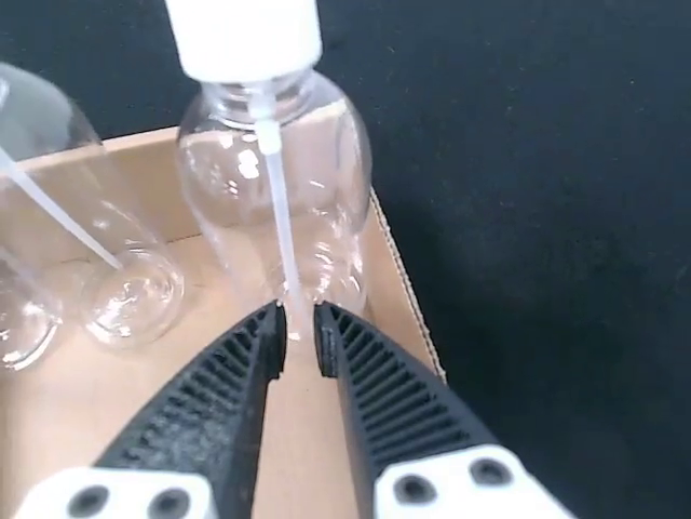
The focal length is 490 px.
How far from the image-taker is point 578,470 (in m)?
0.145

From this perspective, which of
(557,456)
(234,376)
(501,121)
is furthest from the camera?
(501,121)

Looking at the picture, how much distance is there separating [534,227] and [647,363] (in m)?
0.057

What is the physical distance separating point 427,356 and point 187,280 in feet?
0.316

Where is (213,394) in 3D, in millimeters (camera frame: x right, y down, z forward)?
(-24, 27, 95)

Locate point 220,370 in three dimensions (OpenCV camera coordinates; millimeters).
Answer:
(-24, 24, 100)

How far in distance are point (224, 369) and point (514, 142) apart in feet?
0.504

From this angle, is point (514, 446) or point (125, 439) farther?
point (514, 446)

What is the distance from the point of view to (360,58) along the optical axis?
22.4 centimetres

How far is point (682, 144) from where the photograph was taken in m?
0.197

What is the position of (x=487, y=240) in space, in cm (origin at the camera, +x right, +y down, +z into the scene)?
(5.4, -0.5, 18.0)

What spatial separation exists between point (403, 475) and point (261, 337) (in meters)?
0.047

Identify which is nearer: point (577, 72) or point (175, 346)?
point (175, 346)

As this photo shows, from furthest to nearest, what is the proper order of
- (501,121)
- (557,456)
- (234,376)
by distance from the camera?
(501,121)
(557,456)
(234,376)

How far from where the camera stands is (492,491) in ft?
0.241

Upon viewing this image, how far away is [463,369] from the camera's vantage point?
159mm

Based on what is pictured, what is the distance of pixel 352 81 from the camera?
218 millimetres

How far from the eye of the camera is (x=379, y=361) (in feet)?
0.346

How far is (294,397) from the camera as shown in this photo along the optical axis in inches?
6.12

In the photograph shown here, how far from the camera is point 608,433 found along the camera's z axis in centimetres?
14.9

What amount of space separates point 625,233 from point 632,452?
76 millimetres

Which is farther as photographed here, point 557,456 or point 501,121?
point 501,121

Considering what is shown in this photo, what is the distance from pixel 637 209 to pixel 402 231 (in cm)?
8.8
